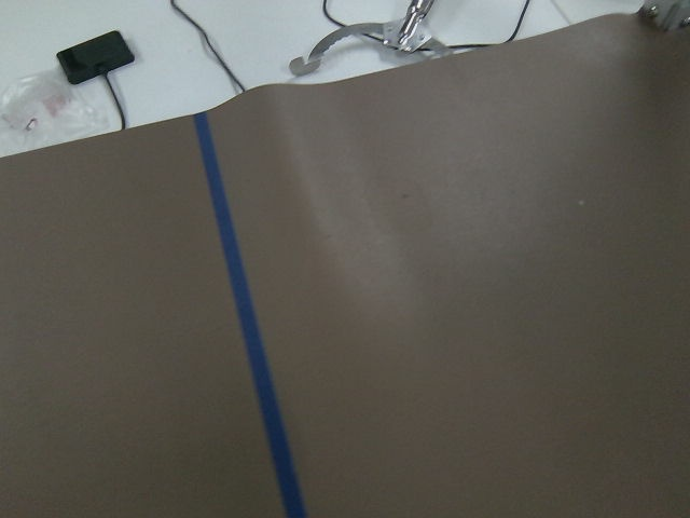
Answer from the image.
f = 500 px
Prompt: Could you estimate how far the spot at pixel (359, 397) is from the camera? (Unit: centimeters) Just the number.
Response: 27.7

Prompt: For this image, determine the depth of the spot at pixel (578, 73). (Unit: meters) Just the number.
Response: 0.384

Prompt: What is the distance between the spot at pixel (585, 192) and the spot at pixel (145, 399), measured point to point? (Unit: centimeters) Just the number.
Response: 30.6

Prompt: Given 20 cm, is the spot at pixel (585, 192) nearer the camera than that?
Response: No.

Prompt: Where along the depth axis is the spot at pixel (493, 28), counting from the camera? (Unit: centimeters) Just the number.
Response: 56.1

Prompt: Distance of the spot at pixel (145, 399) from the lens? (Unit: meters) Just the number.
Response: 0.279

